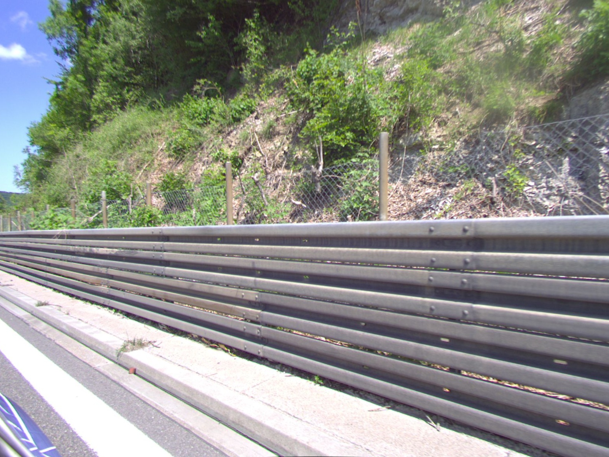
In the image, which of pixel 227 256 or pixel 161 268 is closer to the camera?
pixel 227 256

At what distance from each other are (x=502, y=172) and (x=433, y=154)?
53.7 inches

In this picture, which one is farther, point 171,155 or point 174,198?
point 171,155

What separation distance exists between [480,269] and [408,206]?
3658 mm

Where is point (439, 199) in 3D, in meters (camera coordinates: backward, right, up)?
(-5.58, 2.02, 0.42)

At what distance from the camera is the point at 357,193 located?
19.9 ft

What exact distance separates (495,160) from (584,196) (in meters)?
1.81

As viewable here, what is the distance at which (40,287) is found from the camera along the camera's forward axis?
9.57 m

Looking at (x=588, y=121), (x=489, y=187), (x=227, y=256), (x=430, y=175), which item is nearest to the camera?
(x=227, y=256)

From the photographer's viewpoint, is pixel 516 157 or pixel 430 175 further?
pixel 430 175

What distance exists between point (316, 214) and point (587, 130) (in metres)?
4.17

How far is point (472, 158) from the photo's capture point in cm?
565

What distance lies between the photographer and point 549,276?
6.50 ft

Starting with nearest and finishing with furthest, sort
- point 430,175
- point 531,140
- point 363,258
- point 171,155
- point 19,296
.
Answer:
point 363,258
point 531,140
point 430,175
point 19,296
point 171,155

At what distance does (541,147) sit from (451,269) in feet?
11.8

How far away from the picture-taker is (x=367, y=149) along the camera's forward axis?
6.76m

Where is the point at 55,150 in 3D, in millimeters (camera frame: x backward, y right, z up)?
(-40016, -25585, 7798)

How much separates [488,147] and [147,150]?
1174 cm

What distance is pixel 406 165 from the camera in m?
6.53

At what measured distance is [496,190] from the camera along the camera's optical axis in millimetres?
5288

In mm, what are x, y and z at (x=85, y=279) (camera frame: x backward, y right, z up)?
(-7152, -4026, -913)

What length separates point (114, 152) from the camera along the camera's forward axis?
1624cm

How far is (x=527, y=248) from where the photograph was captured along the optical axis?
6.78 ft
